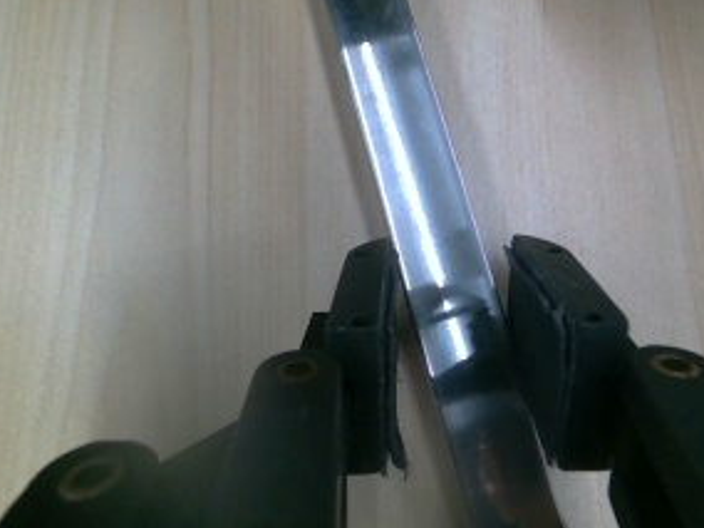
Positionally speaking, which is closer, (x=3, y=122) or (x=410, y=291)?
(x=410, y=291)

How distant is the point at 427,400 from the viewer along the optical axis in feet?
0.35

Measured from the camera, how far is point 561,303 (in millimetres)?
71

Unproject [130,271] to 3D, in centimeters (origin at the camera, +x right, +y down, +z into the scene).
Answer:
(-4.8, 0.2, 12.3)

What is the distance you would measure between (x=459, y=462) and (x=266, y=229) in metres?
0.06

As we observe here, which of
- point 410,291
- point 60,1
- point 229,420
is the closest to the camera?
point 410,291

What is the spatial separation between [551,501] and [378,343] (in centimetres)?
3.9

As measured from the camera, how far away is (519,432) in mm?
83

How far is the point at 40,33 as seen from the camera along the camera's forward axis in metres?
0.14

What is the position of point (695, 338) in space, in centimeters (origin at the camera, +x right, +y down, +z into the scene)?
(7.2, 1.6, 10.6)

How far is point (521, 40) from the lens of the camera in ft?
0.40

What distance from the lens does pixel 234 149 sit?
0.12 meters

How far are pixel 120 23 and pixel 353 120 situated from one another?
2.47 inches

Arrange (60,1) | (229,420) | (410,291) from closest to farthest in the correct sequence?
(410,291) → (229,420) → (60,1)

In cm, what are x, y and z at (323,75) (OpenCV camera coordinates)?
(-0.6, -4.4, 12.5)

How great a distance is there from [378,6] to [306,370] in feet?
0.23

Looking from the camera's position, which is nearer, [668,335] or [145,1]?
[668,335]

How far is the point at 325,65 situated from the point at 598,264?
76mm

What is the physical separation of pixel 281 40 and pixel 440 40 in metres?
0.04

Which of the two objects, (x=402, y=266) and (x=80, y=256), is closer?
(x=402, y=266)

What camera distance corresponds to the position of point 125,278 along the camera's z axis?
12.2 cm

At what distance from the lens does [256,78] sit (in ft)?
0.42

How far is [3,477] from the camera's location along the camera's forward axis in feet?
0.39
